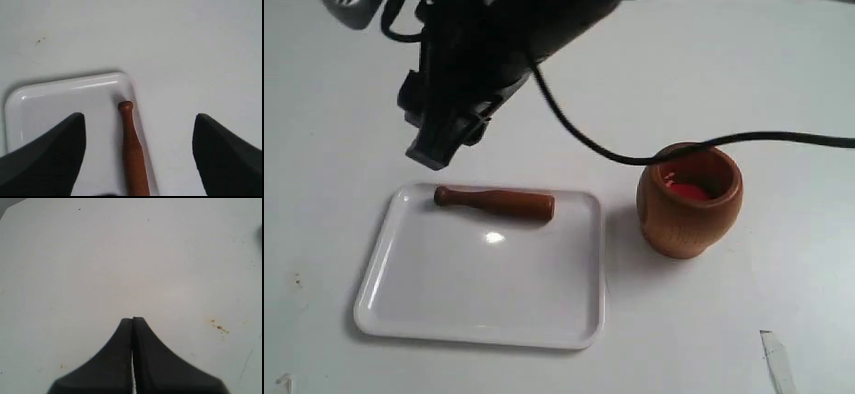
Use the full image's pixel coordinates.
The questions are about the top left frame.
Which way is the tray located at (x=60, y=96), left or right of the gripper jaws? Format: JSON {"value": "left"}
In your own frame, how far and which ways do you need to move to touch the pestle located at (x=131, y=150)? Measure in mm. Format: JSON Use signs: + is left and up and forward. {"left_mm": 6, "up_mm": -136, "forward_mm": 164}
